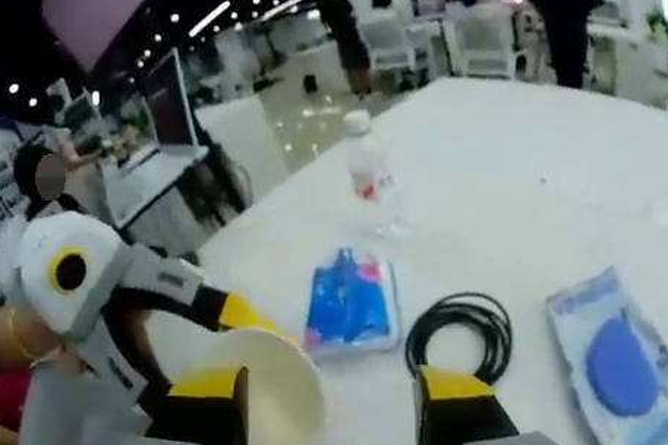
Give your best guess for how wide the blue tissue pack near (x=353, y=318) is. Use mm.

102

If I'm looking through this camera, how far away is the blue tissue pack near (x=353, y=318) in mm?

317

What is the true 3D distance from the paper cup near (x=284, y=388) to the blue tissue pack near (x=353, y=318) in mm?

190

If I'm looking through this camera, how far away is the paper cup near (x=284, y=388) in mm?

133

